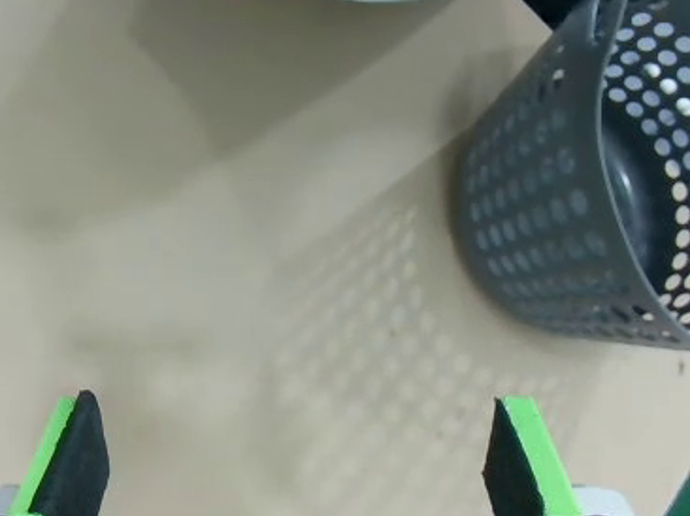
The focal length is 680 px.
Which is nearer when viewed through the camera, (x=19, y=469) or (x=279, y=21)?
(x=19, y=469)

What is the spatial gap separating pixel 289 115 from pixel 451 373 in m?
0.216

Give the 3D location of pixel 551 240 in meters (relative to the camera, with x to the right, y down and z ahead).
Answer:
(0.116, -0.009, 0.373)

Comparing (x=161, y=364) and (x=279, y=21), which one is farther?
(x=279, y=21)

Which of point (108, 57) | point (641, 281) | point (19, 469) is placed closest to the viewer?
point (641, 281)

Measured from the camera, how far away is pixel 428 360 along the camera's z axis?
1.559 feet

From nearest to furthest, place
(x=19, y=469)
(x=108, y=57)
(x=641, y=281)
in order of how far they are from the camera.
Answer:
1. (x=641, y=281)
2. (x=19, y=469)
3. (x=108, y=57)

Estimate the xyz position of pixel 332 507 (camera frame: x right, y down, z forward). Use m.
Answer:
(-0.007, 0.168, 0.439)

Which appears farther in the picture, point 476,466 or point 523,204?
point 476,466

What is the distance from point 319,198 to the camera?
1.537ft

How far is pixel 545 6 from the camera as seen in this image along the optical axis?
579 millimetres

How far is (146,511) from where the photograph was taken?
40.2cm

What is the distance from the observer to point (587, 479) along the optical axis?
50.3 centimetres

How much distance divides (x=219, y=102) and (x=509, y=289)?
0.238 metres

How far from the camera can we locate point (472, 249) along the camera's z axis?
47.5 centimetres

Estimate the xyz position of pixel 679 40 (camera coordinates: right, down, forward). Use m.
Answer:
(0.239, -0.150, 0.427)

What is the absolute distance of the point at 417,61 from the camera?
51.1cm

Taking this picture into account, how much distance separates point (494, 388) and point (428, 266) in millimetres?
103

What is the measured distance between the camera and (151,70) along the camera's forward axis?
44.6 centimetres

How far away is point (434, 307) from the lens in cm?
48.2

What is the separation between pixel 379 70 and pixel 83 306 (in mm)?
273

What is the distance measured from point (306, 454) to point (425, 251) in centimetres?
16.5

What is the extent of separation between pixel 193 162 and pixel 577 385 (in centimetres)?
33.5
